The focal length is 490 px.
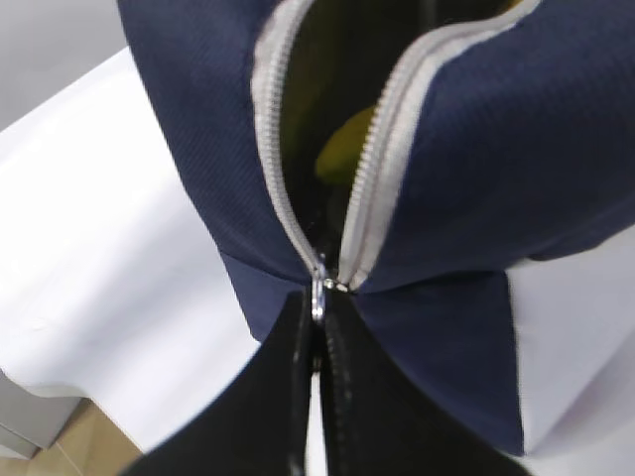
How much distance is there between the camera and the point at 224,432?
0.065m

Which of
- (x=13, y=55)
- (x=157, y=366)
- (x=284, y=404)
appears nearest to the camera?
(x=284, y=404)

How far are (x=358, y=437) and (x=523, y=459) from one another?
169 millimetres

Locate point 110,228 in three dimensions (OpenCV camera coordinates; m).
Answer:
(-0.171, 0.007, 0.400)

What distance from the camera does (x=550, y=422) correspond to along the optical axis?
203 millimetres

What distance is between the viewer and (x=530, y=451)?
0.198 meters

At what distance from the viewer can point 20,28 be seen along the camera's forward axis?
978 mm

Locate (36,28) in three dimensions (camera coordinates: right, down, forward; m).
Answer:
(-0.575, -0.388, 0.994)

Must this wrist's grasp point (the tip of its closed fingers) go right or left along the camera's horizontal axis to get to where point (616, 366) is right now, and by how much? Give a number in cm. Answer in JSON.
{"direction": "right", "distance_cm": 12.8}

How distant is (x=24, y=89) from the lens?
103.0 centimetres

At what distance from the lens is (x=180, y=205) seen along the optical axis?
1.291 ft

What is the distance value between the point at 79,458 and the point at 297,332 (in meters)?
1.299

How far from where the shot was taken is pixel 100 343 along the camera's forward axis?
31.3 cm

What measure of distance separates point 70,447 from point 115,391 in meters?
1.100

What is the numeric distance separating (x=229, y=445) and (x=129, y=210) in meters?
0.379

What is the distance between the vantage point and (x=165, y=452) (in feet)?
0.197

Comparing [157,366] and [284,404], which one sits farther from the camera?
[157,366]

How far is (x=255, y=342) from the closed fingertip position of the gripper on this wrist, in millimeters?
165

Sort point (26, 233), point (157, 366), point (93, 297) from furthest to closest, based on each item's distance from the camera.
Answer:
point (26, 233) > point (93, 297) > point (157, 366)

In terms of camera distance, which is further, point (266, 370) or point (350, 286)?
point (350, 286)

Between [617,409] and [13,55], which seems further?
[13,55]

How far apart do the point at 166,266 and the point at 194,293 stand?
4.1 cm

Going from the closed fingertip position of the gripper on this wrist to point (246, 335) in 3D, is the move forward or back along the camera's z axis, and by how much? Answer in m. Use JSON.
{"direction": "forward", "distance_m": 0.160}

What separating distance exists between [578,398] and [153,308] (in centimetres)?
24.7

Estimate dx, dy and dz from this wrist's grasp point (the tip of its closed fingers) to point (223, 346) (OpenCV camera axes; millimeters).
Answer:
(-54, 48, 160)

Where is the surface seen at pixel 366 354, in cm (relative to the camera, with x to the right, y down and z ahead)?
(0.8, 2.4, 8.7)

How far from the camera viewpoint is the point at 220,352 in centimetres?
27.9
